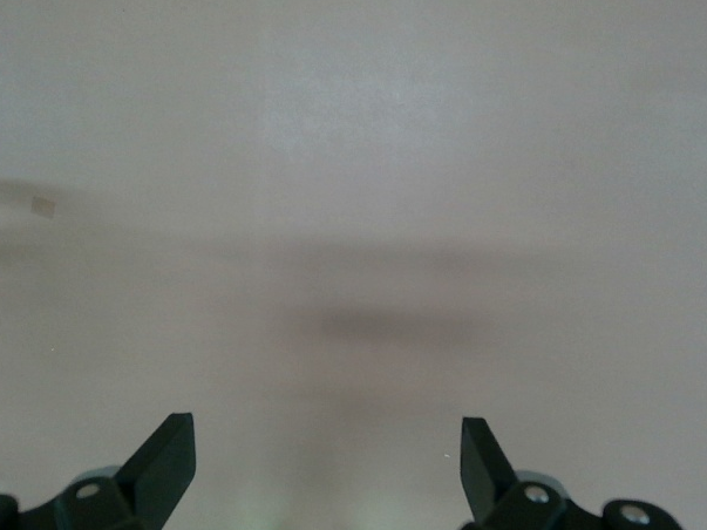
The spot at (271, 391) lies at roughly 618mm from the camera.
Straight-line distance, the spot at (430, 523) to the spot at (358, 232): 432mm.
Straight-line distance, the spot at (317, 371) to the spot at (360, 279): 139mm.
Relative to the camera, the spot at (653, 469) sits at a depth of 611mm.
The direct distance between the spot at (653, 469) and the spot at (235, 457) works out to 579mm.
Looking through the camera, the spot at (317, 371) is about 608mm away.
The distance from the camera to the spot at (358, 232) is 567mm.
